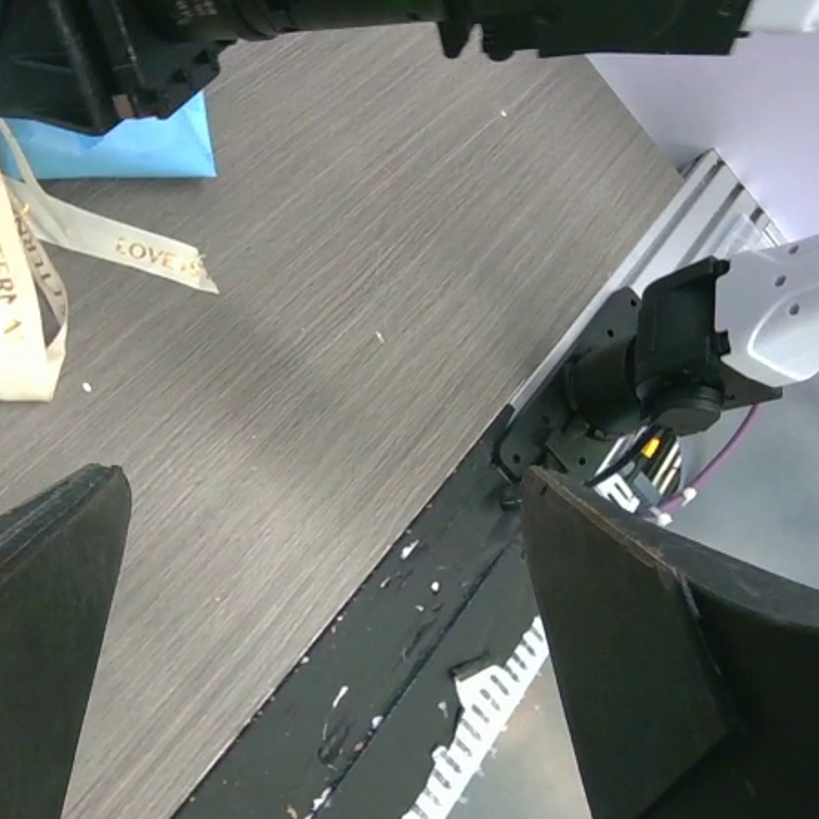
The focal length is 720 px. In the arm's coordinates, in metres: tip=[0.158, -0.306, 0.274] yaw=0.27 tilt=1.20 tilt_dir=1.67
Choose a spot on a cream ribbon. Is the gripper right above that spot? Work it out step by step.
Cream ribbon: at (11, 212)
Going straight down, the gripper lands at: (133, 563)
Error right in the picture ≈ -0.078 m
Error up in the picture ≈ 0.164 m
Picture right, in the arm's axes = (cos(yaw), sin(yaw)) = (cos(0.27), sin(0.27)) = (0.964, 0.267)
Picture up, in the arm's axes = (-sin(yaw), cos(yaw)) = (-0.267, 0.964)
Move = error right · picture right + error up · picture up = -0.078 · (0.964, 0.267) + 0.164 · (-0.267, 0.964) = (-0.119, 0.137) m
Goal = tip + move = (0.158, -0.306) + (-0.119, 0.137) = (0.039, -0.169) m
Distance to move = √((-0.119)² + 0.137²) = 0.181 m
Lined up (within 0.02 m)? 0.181 ≥ 0.02, so no
